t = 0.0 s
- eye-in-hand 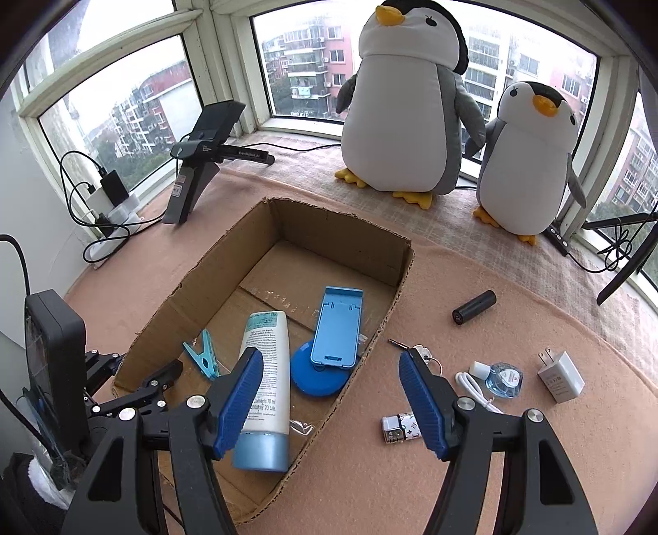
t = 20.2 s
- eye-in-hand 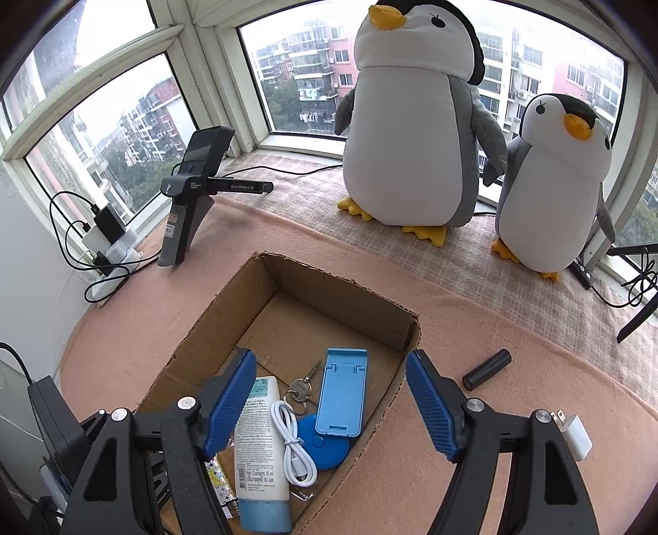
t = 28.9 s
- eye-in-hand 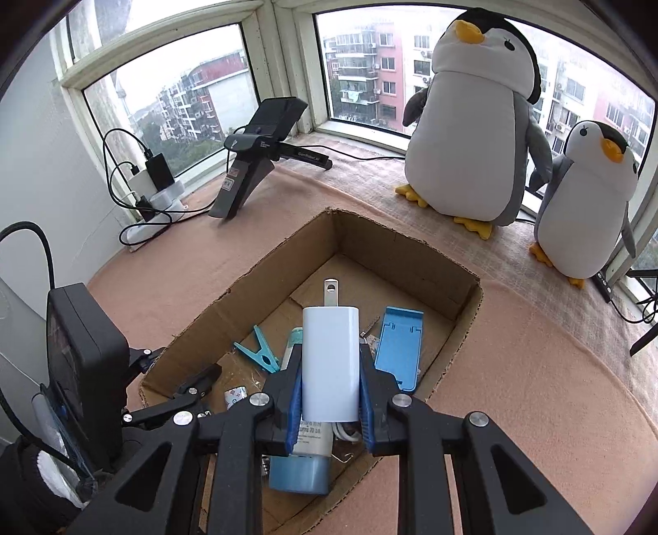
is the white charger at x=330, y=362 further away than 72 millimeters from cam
yes
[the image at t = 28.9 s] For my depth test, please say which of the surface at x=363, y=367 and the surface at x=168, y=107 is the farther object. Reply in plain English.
The surface at x=168, y=107 is further away.
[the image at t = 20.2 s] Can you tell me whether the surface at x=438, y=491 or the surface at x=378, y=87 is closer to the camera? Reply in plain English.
Closer: the surface at x=438, y=491
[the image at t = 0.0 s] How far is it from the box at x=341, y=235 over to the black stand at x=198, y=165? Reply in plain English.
The distance is about 266 millimeters.
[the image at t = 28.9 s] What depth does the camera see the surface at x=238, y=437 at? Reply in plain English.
Roughly 61 millimeters from the viewpoint.
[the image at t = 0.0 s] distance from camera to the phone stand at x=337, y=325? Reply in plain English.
Approximately 208 millimeters.
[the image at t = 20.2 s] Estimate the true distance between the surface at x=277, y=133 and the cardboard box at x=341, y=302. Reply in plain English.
Approximately 479 millimeters.
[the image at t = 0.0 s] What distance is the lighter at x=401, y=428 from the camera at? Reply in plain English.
Roughly 166 millimeters.
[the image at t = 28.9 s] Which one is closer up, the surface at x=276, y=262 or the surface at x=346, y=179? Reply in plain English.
Should be the surface at x=276, y=262.
